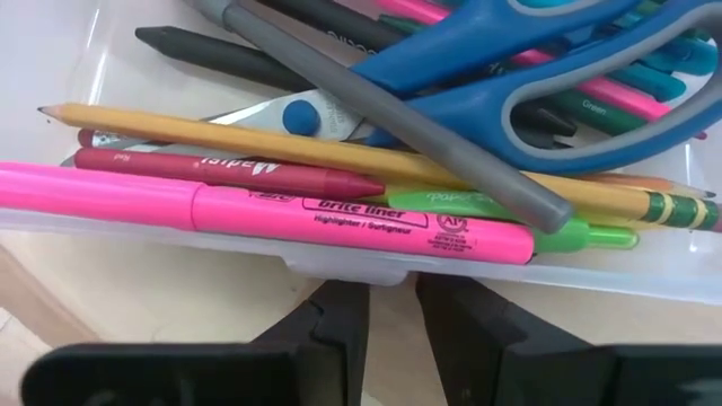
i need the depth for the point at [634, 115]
99 millimeters.
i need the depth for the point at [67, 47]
130 millimeters.
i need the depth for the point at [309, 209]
79 millimeters.
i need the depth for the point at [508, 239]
83 millimeters.
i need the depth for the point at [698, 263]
112 millimeters.
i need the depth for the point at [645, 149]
86 millimeters.
